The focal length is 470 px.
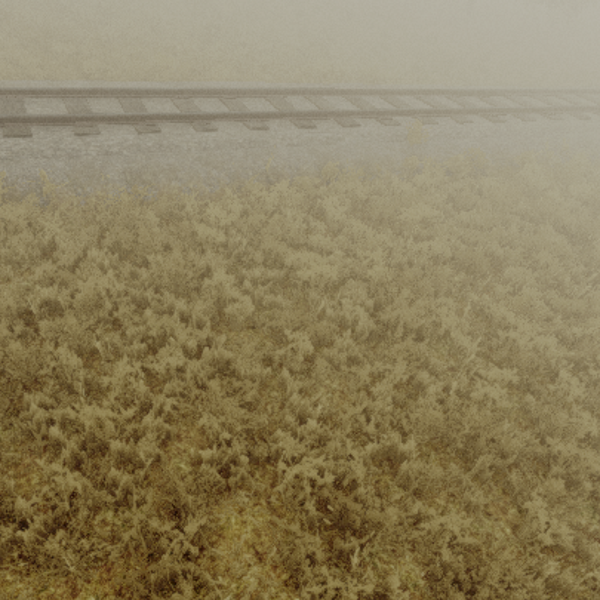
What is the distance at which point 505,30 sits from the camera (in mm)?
28456

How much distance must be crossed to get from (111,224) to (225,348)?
3.21 metres

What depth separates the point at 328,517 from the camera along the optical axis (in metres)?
4.63

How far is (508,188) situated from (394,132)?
3.04 meters

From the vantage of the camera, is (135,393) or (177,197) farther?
(177,197)

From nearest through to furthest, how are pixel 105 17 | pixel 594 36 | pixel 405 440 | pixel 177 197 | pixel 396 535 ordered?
1. pixel 396 535
2. pixel 405 440
3. pixel 177 197
4. pixel 105 17
5. pixel 594 36

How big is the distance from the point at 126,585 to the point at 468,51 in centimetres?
2457

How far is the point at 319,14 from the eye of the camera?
936 inches

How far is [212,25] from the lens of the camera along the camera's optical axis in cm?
1817

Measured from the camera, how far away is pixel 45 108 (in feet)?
31.7

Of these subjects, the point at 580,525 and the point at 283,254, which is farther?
the point at 283,254

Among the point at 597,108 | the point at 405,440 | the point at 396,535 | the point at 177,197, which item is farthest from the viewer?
the point at 597,108

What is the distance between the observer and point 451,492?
535cm

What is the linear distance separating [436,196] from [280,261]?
4.55 m

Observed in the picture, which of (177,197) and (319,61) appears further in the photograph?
(319,61)

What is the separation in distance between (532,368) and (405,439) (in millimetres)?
2777

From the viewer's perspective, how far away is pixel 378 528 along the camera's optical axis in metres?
4.59

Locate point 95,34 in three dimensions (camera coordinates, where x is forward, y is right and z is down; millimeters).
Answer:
(14983, -6561, -8376)

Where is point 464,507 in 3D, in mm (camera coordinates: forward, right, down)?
(5180, 1741, 2250)

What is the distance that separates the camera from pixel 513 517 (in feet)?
17.3

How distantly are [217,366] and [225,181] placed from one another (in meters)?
4.75

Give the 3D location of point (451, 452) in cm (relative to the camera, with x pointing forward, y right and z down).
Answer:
(557, 171, 178)

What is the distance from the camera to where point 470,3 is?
102ft
